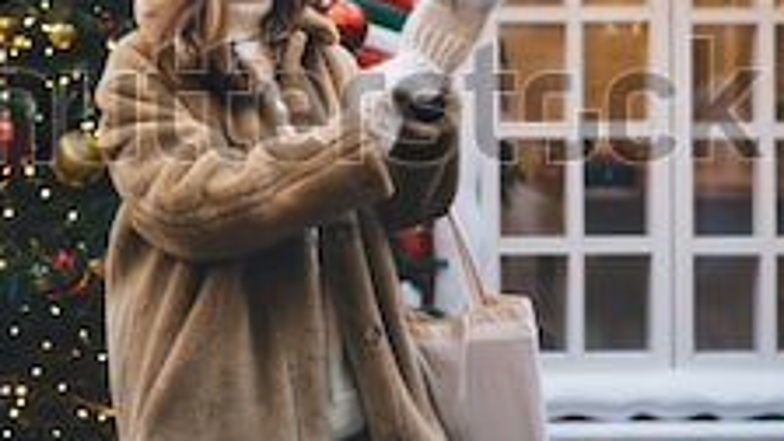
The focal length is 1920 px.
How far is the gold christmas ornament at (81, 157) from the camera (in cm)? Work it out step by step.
Edge pixels: (78, 129), (78, 184)
Real span ~ 12.7 cm
Span in pixels = 184 - 129 = 55 px
Distance from the camera = focal length * real span / span in pixels = 1920 * 12.7 / 55 = 443.3 cm
